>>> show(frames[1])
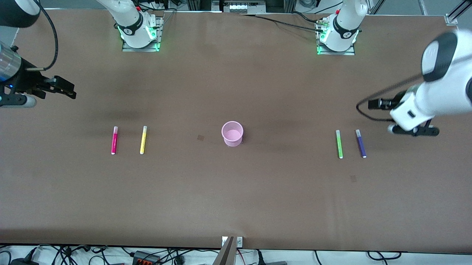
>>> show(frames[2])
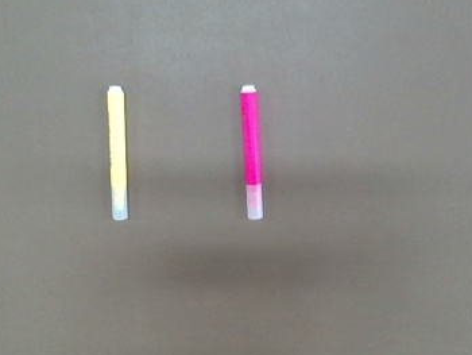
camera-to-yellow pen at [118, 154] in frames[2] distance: 0.518 m.
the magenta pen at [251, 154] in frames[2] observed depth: 0.523 m.
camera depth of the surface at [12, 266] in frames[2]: 0.544 m.
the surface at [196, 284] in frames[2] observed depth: 0.549 m.
